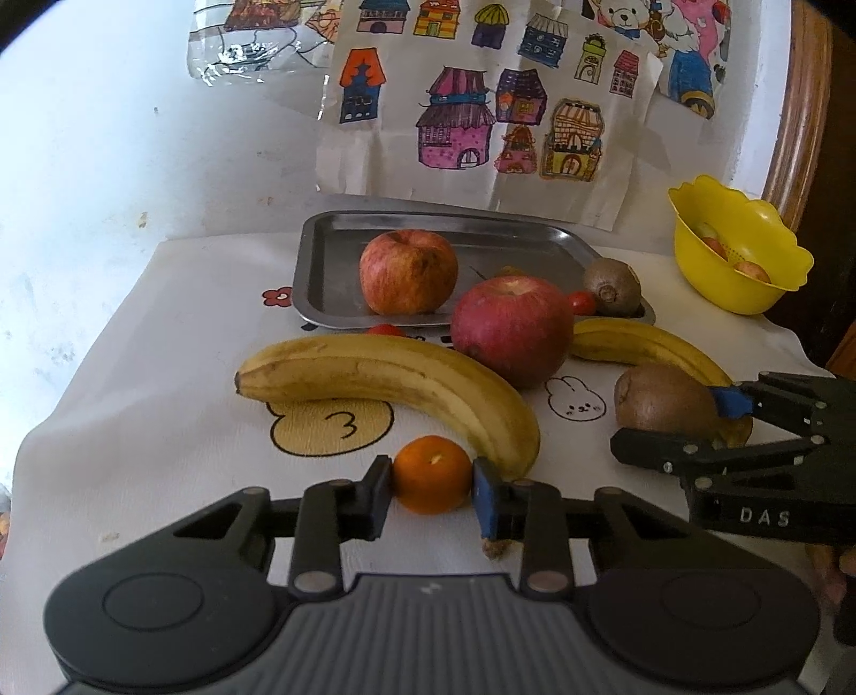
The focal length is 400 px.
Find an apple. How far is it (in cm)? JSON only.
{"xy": [408, 278], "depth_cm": 24.0}
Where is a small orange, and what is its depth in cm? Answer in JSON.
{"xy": [432, 473], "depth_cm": 14.0}
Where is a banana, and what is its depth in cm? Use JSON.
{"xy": [391, 385], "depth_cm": 18.9}
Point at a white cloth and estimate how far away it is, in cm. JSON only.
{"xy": [161, 342], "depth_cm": 22.3}
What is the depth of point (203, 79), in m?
0.256
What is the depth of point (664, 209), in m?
0.461
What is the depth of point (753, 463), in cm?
11.7
